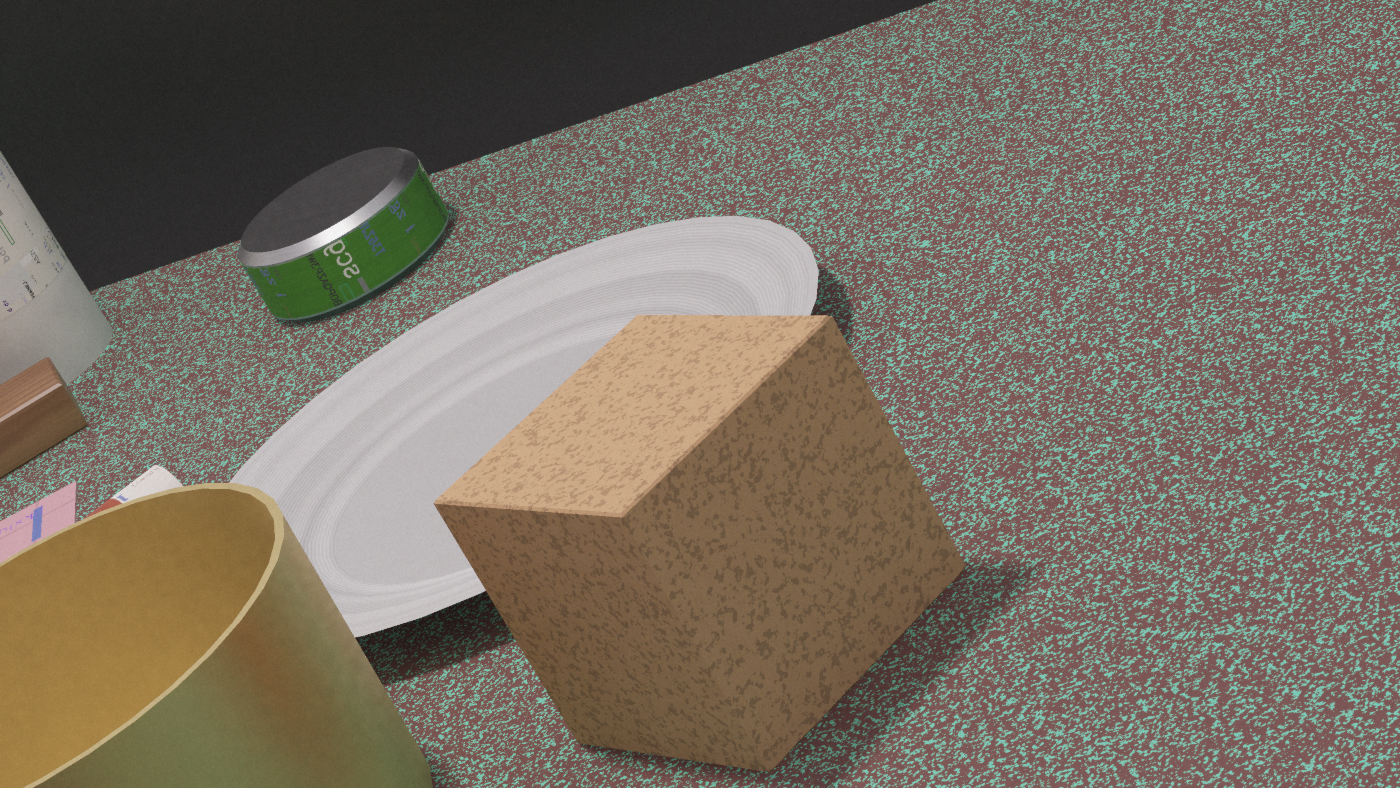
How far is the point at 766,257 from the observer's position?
1.281 metres

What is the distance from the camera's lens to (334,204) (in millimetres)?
1493

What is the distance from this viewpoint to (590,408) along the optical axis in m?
1.045

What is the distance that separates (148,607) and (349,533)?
0.452ft

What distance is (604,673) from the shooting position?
1.038 m

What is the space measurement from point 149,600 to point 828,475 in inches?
9.90

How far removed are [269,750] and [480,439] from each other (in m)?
0.288

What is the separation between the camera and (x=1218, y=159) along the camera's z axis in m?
1.212

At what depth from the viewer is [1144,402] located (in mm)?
1092

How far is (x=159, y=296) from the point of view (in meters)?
1.615

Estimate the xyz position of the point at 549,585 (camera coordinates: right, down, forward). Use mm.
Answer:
(-42, 54, 1027)

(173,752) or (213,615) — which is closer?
(173,752)

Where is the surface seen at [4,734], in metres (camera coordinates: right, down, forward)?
(-0.220, 0.108, 1.154)

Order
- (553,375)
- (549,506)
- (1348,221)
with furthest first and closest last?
(553,375) > (1348,221) > (549,506)

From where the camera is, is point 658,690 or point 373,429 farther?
point 373,429

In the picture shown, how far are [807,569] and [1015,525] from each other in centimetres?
7.9

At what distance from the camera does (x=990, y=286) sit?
47.74 inches

